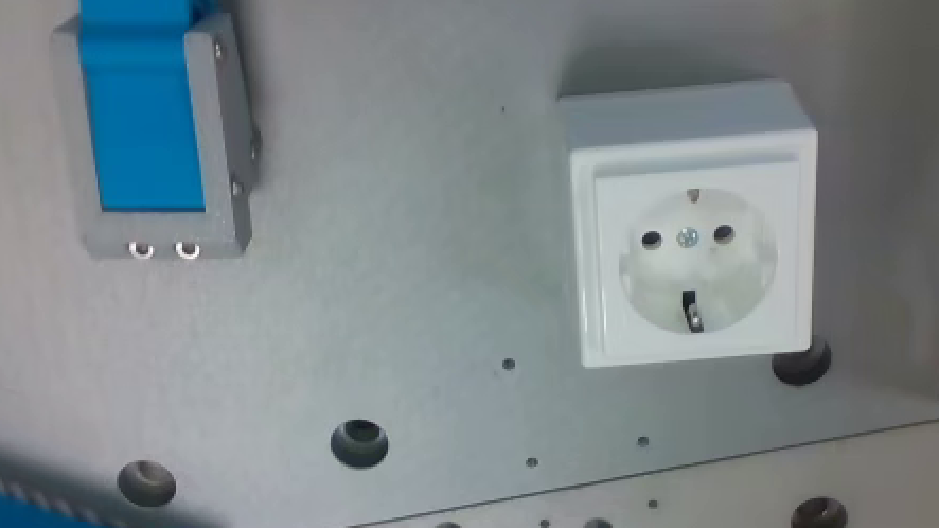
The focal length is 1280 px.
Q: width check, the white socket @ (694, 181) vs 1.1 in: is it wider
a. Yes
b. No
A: a
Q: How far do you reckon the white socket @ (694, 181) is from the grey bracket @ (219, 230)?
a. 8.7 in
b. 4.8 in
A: b
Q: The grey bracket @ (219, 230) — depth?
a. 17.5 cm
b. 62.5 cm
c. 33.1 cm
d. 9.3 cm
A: c
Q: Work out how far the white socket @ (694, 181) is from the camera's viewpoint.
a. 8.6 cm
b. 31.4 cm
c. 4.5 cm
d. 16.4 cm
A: b
